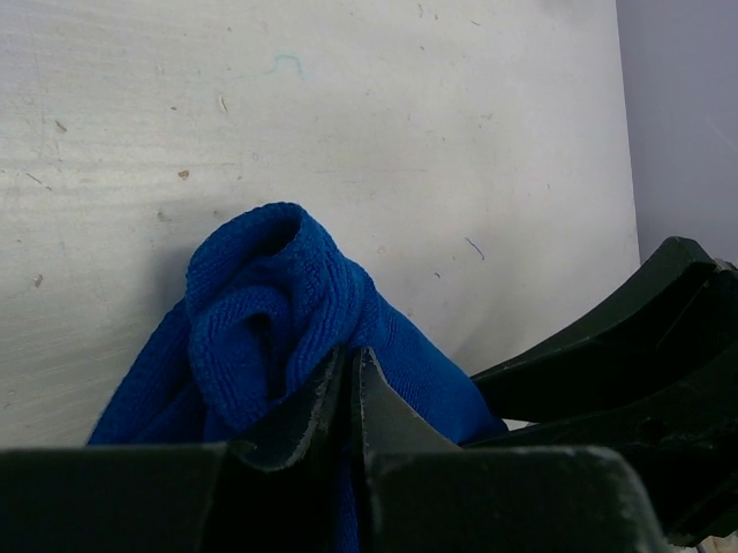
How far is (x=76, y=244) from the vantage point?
0.116 meters

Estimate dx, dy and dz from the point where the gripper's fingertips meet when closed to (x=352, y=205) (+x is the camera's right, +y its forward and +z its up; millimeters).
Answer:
(-2, 45, 56)

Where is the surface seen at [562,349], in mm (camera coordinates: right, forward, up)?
(79, 191, -30)

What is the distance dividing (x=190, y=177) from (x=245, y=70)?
1.81 inches

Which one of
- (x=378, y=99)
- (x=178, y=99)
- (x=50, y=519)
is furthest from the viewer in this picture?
(x=378, y=99)

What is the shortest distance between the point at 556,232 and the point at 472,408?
0.234 m

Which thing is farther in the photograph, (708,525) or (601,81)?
(601,81)

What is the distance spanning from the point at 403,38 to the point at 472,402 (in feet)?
0.587

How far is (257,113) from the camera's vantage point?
0.523 ft

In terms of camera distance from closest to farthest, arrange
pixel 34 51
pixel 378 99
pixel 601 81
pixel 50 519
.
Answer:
pixel 50 519 < pixel 34 51 < pixel 378 99 < pixel 601 81

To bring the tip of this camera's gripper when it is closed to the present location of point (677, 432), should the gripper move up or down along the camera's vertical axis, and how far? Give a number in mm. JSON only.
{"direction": "down", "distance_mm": 23}

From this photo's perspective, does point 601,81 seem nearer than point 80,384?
No

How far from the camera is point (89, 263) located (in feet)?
0.387

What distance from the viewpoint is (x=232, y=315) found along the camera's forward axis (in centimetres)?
11.8

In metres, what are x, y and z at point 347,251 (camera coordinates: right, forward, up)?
(-0.012, 0.190, 0.012)

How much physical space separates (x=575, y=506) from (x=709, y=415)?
0.453 feet

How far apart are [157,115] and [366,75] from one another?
0.103 metres

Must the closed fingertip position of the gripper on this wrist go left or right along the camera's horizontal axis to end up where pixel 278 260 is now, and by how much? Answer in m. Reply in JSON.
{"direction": "left", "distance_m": 0.019}

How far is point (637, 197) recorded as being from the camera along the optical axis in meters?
0.645

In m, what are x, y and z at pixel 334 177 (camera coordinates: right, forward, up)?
(-0.017, 0.186, 0.042)

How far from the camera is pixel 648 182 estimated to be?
0.631m

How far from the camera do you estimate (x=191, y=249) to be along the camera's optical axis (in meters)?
0.139

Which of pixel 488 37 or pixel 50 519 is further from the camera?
pixel 488 37

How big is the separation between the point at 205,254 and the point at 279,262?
0.020 metres

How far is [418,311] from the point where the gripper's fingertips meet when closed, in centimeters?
8.3

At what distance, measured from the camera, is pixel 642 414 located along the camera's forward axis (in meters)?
0.150

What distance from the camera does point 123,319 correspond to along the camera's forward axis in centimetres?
12.4
